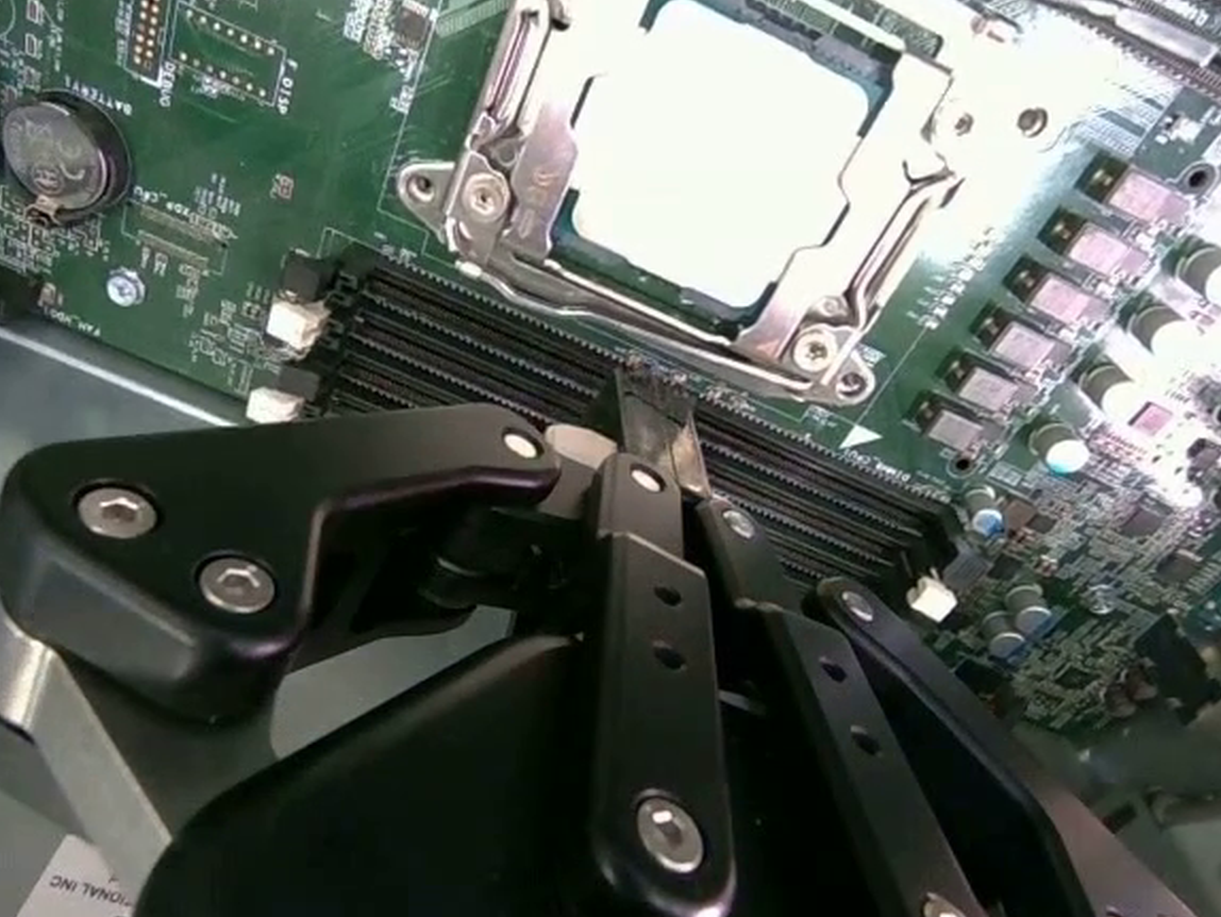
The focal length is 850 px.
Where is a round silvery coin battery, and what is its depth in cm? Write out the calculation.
Location: (58, 156)
Endpoints: (15, 178), (116, 128)
Size in the image = √((116 - 15)² + (178 - 128)²) = 113 px
Physical size ≈ 2.3 cm
Depth = focal length · physical size / size in the image = 850 · 2.3 / 113 = 17.3 cm
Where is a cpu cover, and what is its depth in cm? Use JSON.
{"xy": [622, 298], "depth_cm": 16.2}
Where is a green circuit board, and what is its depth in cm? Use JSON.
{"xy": [220, 75], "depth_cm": 15.3}
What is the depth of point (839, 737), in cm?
8.4
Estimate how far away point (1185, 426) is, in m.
0.17
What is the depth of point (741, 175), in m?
0.15
